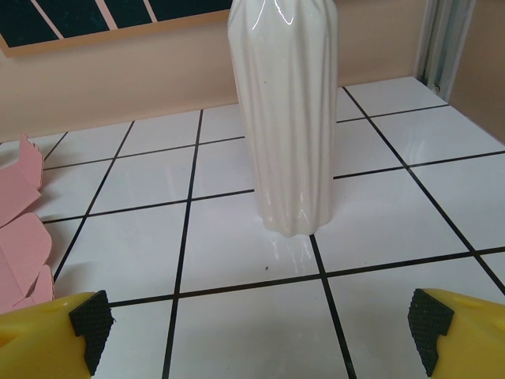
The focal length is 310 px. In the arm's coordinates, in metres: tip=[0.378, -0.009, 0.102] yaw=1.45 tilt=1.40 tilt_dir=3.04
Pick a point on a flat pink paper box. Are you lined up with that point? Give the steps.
Flat pink paper box: pixel (20, 237)
Spot straight below the gripper: below the image
Gap right in the image ≈ -0.221 m
Gap up in the image ≈ 0.143 m
Image right, in the arm's axes = (cos(yaw), sin(yaw)) = (cos(1.45), sin(1.45)) = (0.121, 0.993)
Image up, in the arm's axes = (-sin(yaw), cos(yaw)) = (-0.993, 0.121)
Move = gap right · image right + gap up · image up = -0.221 · (0.121, 0.993) + 0.143 · (-0.993, 0.121) = (-0.169, -0.202) m
New position = tip + move = (0.378, -0.009) + (-0.169, -0.202) = (0.209, -0.211) m
Length of the move = √((-0.169)² + (-0.202)²) = 0.263 m
Lined up (within 0.02 m)? 0.263 ≥ 0.02, so no
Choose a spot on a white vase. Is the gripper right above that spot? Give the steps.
White vase: pixel (288, 118)
Spot straight below the gripper: below the image
Gap right in the image ≈ 0.020 m
Gap up in the image ≈ 0.108 m
Image right, in the arm's axes = (cos(yaw), sin(yaw)) = (cos(1.45), sin(1.45)) = (0.121, 0.993)
Image up, in the arm's axes = (-sin(yaw), cos(yaw)) = (-0.993, 0.121)
Move = gap right · image right + gap up · image up = 0.020 · (0.121, 0.993) + 0.108 · (-0.993, 0.121) = (-0.105, 0.033) m
New position = tip + move = (0.378, -0.009) + (-0.105, 0.033) = (0.273, 0.024) m
Length of the move = √((-0.105)² + 0.033²) = 0.110 m
Lined up (within 0.02 m)? 0.110 ≥ 0.02, so no
